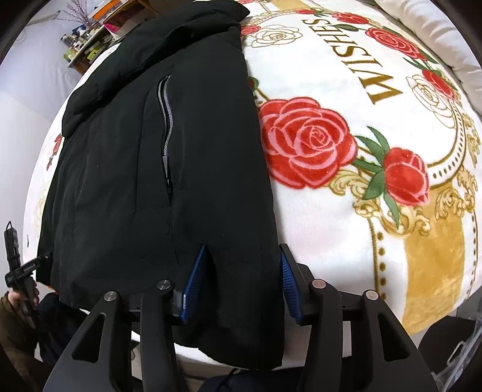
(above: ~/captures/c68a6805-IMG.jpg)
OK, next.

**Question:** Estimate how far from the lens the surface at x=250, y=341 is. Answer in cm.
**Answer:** 9.2

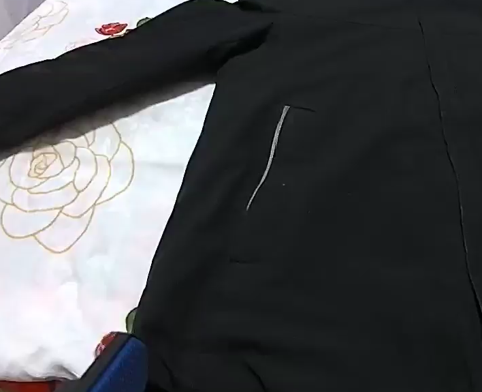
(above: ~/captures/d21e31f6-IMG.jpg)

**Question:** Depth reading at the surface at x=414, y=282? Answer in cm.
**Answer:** 27.1

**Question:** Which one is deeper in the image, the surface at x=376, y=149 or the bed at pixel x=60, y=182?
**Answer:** bed at pixel x=60, y=182

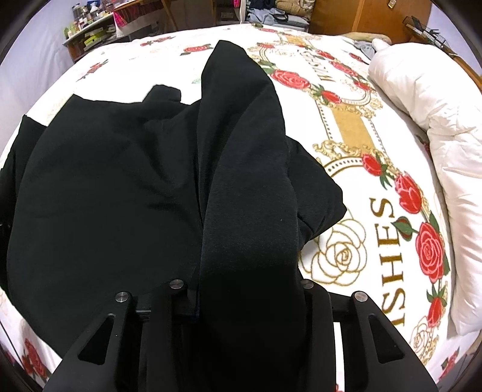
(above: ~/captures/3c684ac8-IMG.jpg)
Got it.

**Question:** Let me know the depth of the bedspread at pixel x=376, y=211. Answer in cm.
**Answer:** 22.1

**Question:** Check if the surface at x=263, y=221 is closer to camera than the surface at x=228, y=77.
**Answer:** Yes.

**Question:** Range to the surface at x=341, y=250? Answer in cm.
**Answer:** 19.6

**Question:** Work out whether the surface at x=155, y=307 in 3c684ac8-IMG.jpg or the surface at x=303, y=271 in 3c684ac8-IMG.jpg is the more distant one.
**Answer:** surface at x=303, y=271 in 3c684ac8-IMG.jpg

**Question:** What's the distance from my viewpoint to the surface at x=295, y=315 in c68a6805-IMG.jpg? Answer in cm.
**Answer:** 6.7

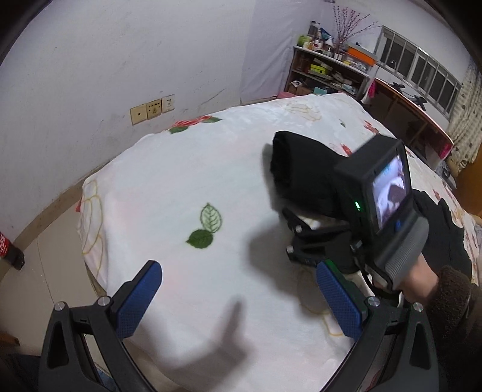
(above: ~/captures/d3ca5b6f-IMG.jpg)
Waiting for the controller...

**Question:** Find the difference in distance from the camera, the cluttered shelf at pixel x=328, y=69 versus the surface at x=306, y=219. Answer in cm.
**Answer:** 96.9

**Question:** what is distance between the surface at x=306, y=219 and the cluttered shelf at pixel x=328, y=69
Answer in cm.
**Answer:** 178.8

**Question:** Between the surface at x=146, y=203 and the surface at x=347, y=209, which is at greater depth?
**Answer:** surface at x=146, y=203

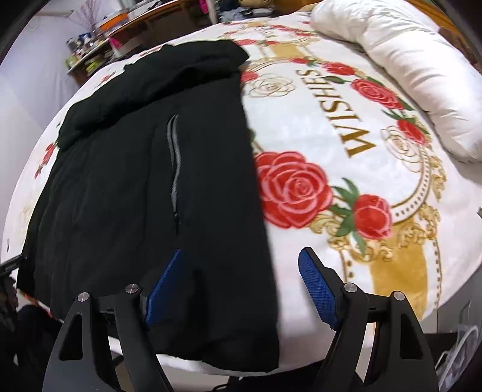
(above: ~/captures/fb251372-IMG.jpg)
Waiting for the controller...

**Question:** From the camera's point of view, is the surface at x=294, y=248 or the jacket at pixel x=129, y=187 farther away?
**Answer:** jacket at pixel x=129, y=187

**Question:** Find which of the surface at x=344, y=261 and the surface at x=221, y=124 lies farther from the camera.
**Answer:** surface at x=221, y=124

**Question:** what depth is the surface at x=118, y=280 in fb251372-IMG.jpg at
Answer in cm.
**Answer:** 14.2

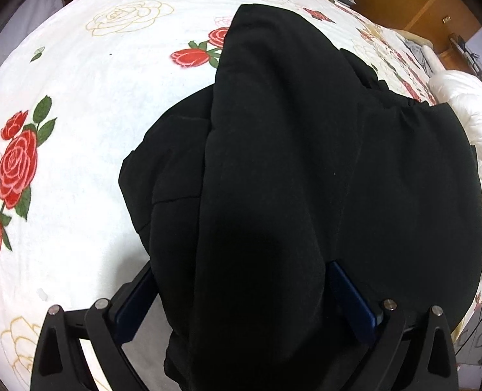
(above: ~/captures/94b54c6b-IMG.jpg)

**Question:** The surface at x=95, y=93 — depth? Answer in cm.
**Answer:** 15.6

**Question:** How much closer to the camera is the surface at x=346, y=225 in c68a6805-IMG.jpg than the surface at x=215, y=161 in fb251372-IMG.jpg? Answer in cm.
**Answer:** 7.1

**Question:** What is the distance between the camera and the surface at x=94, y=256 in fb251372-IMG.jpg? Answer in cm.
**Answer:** 15.5

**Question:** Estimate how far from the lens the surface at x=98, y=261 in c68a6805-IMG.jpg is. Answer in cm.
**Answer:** 14.2

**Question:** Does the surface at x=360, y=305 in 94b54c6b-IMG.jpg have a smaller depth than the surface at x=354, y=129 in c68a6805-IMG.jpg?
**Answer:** Yes.

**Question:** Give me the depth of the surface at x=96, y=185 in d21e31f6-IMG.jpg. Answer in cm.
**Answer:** 42.8

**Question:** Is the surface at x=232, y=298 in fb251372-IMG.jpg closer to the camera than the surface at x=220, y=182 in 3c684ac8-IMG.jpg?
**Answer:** No.

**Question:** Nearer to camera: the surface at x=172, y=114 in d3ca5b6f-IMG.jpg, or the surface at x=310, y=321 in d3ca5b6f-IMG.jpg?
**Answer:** surface at x=310, y=321 in d3ca5b6f-IMG.jpg

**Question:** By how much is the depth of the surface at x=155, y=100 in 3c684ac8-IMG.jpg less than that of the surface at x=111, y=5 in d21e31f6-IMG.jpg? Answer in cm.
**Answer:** 52.4

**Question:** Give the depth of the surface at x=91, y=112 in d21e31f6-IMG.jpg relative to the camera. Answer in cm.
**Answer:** 50.1

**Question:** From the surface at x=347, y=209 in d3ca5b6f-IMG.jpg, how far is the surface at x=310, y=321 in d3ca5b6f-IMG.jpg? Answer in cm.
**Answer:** 13.4

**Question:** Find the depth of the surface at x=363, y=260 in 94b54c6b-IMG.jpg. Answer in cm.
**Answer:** 12.0

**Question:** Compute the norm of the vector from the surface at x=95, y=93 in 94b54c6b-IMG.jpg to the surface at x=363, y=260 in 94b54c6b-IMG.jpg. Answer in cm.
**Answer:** 30.4

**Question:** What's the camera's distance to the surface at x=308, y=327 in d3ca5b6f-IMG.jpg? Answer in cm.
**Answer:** 16.4

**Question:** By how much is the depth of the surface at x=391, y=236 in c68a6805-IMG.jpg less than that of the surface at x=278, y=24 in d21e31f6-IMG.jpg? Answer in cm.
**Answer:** 45.2

